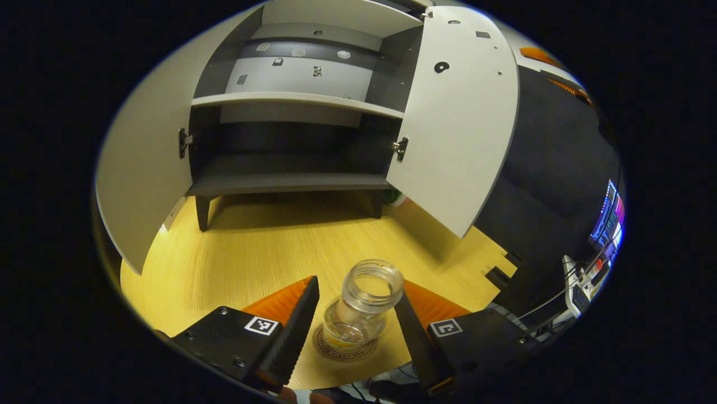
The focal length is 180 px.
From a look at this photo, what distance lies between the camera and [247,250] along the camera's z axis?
27.6 cm

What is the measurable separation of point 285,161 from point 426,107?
13.65 inches

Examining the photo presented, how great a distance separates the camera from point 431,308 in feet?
0.304

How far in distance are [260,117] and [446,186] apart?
51.6cm

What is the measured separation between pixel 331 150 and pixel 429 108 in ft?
1.172

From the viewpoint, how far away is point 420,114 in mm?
295

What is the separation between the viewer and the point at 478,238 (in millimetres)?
451

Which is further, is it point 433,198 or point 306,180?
point 306,180

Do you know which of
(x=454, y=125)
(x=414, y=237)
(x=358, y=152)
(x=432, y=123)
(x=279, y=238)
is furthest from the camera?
(x=358, y=152)

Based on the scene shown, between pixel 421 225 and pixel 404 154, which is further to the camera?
pixel 421 225

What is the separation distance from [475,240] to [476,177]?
0.327m

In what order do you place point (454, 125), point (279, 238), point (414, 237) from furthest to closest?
point (414, 237) → point (279, 238) → point (454, 125)

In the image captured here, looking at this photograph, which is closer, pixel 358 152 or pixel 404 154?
pixel 404 154

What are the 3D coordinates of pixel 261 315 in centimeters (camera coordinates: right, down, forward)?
(-5.8, 7.6, 7.7)

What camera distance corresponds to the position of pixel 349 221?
0.420 m

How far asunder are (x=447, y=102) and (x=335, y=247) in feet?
1.217

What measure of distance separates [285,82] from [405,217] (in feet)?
1.979

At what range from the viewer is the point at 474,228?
498 millimetres

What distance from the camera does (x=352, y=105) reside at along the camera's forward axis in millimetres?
283

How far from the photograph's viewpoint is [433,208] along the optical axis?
0.289 meters

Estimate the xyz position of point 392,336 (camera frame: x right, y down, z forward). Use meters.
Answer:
(0.049, 0.208, 0.181)

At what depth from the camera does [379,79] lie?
43.6 centimetres

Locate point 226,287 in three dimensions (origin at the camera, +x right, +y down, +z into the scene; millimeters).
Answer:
(-207, 147, 197)
